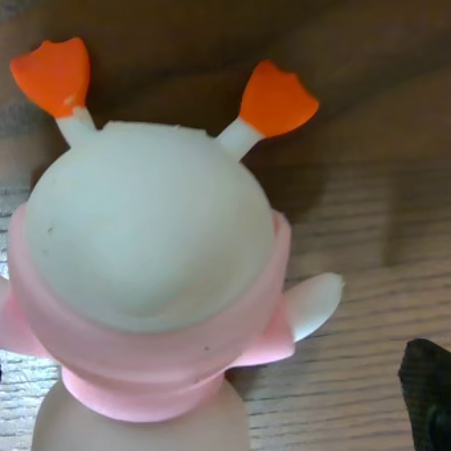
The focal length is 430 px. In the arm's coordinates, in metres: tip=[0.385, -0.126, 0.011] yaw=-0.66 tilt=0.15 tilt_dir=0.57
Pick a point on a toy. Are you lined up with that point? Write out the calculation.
Toy: pixel (139, 296)
Going straight down, the gripper lands at: (194, 368)
Offset right in the image ≈ -0.009 m
Offset up in the image ≈ 0.028 m
Image right, in the arm's axes = (cos(yaw), sin(yaw)) = (cos(-0.66), sin(-0.66)) = (0.790, -0.613)
Image up, in the arm's axes = (-sin(yaw), cos(yaw)) = (0.613, 0.790)
Move = offset right × image right + offset up × image up = -0.009 × (0.790, -0.613) + 0.028 × (0.613, 0.790) = (0.010, 0.028) m
New position = tip + move = (0.385, -0.126) + (0.010, 0.028) = (0.395, -0.098) m
Distance to move = √(0.010² + 0.028²) = 0.030 m
Lined up (within 0.02 m)? 0.030 ≥ 0.02, so no
